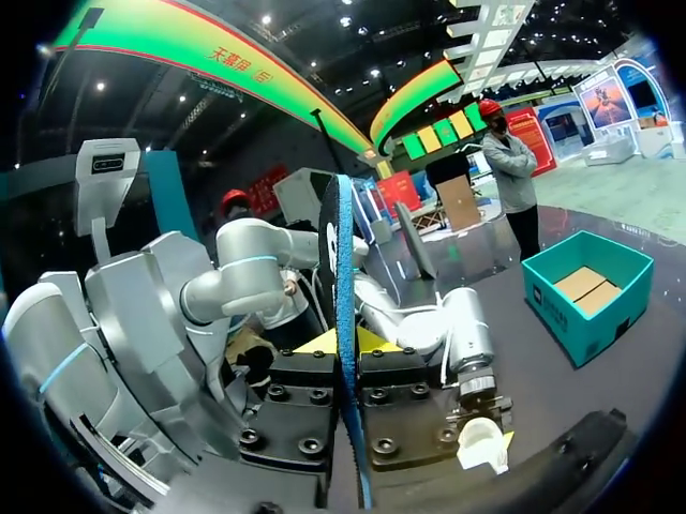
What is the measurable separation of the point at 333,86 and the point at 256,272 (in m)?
7.15

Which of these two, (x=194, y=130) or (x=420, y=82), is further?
(x=420, y=82)

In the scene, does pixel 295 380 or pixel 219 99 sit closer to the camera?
pixel 295 380

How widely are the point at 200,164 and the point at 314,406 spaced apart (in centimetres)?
797.1

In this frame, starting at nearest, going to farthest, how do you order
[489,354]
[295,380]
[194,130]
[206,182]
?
[295,380], [489,354], [194,130], [206,182]

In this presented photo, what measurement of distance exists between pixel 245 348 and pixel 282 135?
7004 millimetres

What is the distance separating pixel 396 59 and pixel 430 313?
7453 millimetres

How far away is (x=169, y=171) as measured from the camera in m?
1.89

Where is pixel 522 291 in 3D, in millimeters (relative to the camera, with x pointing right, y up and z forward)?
(619, -161, 620)

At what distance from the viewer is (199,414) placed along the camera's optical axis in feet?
1.28

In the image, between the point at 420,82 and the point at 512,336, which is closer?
the point at 512,336

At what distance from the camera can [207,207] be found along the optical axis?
621.4 centimetres

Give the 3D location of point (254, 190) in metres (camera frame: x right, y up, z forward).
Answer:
(-2.989, 1.808, 6.706)

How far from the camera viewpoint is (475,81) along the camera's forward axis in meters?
5.40

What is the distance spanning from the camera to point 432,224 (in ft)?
19.16

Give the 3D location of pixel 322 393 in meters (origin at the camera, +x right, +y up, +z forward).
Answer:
(-0.009, -0.054, 0.070)

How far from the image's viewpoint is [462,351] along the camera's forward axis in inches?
14.21

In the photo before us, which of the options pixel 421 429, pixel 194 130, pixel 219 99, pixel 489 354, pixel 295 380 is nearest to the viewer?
pixel 421 429

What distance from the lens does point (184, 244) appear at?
20.62 inches

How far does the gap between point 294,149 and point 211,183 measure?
3.00m

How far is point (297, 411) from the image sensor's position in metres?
0.06

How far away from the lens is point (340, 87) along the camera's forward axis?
5730 mm

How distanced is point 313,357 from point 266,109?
7.29 m
